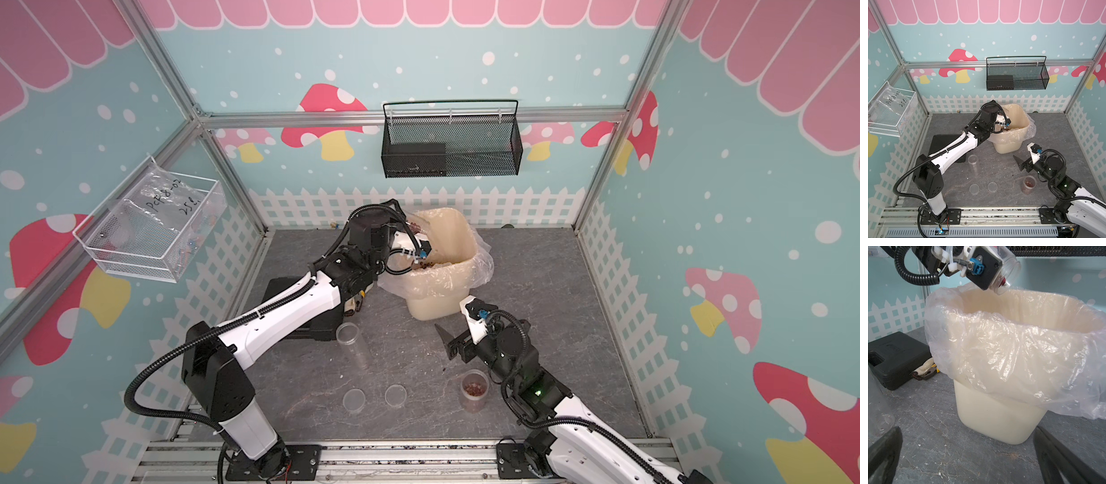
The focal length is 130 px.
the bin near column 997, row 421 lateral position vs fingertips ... right: 5.5 centimetres
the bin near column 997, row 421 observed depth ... 25.7 centimetres
